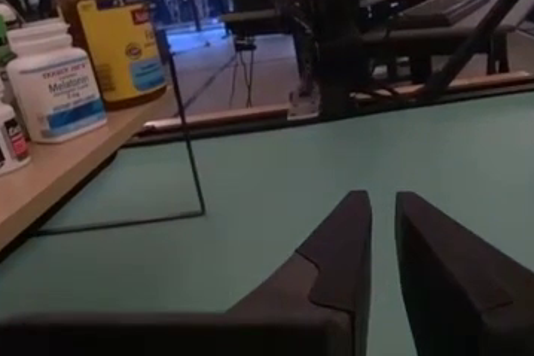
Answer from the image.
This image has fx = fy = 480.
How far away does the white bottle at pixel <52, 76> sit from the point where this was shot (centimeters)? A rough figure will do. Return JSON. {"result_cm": 34}
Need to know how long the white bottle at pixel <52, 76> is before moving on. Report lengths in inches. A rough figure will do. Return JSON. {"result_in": 3}
